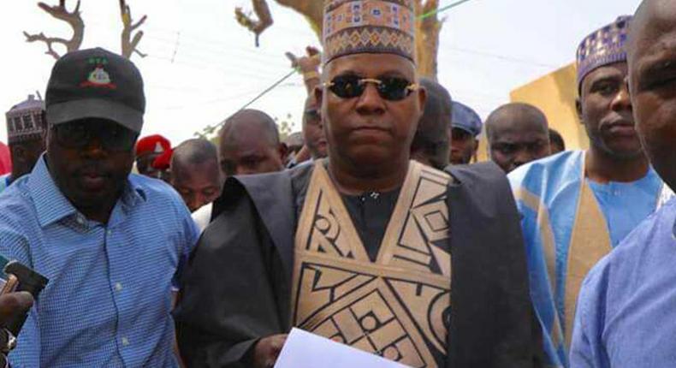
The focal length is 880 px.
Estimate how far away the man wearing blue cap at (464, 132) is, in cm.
486.3
